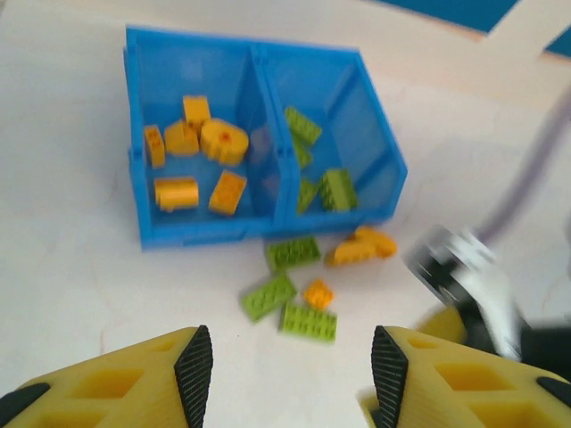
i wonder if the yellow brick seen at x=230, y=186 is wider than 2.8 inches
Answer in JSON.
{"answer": false}
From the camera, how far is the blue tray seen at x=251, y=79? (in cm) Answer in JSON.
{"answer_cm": 43.9}
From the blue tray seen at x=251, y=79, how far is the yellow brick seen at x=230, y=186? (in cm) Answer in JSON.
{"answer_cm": 13.7}
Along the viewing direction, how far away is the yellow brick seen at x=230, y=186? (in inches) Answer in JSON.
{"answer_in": 17.4}
